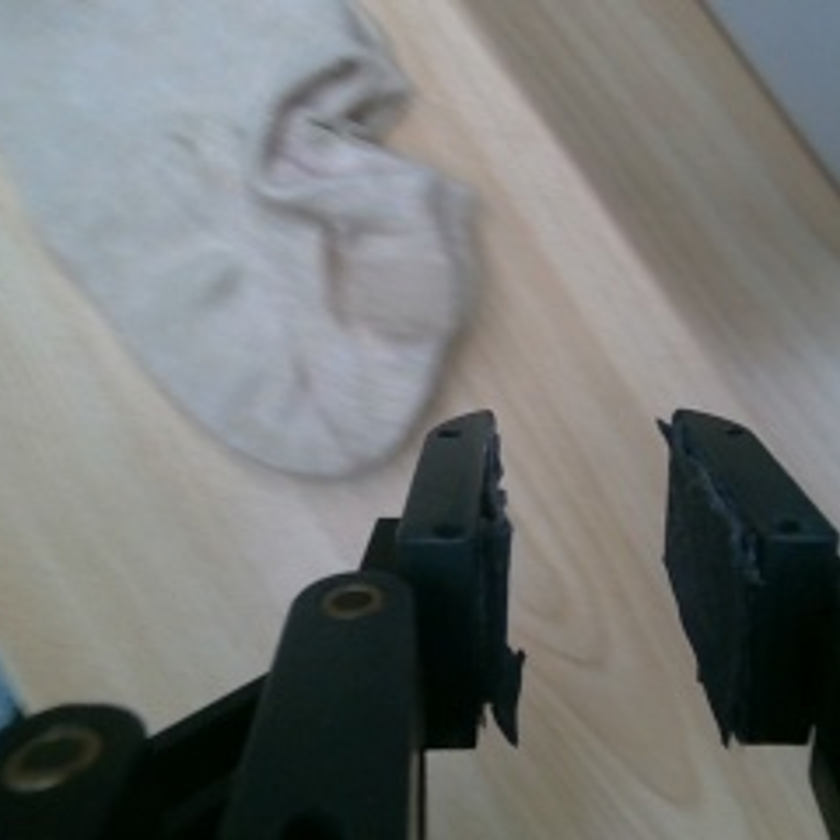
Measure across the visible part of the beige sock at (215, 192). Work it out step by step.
True size ≈ 9.1 cm
Opposite edges: (70, 276), (404, 85)
Apparent size = sqrt((404 - 70)^2 + (276 - 85)^2) = 385 px
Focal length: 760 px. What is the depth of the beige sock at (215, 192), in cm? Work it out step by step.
Depth = focal length * true size / apparent size = 760 * 9.1 / 385 = 18.0 cm
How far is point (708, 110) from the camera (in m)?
0.17
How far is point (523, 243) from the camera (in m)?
0.17
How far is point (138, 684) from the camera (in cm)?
17.4
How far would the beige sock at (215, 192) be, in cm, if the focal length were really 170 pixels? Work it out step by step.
Depth = focal length * true size / apparent size = 170 * 9.1 / 385 = 4.0 cm
